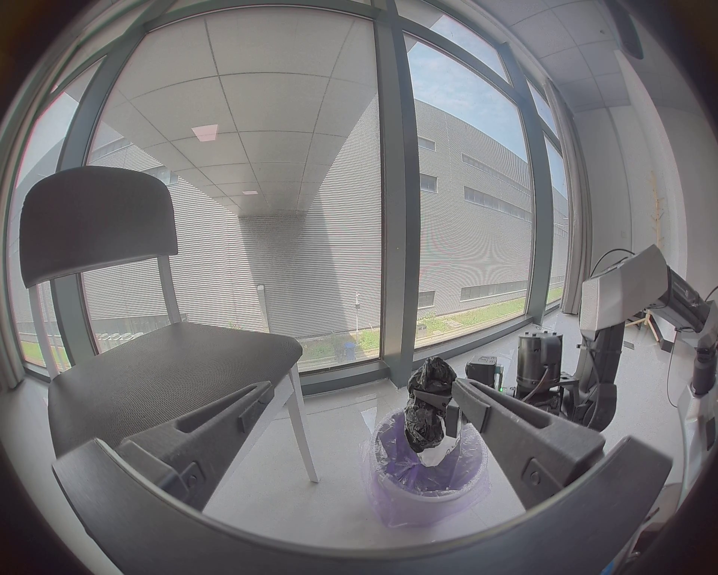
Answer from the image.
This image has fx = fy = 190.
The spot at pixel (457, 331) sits 107.4 cm from the camera.
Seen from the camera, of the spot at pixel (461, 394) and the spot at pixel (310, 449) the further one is the spot at pixel (310, 449).
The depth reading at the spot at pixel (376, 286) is 82.9 cm.
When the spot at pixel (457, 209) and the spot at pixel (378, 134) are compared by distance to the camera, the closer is the spot at pixel (378, 134).
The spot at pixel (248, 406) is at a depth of 6.8 cm.
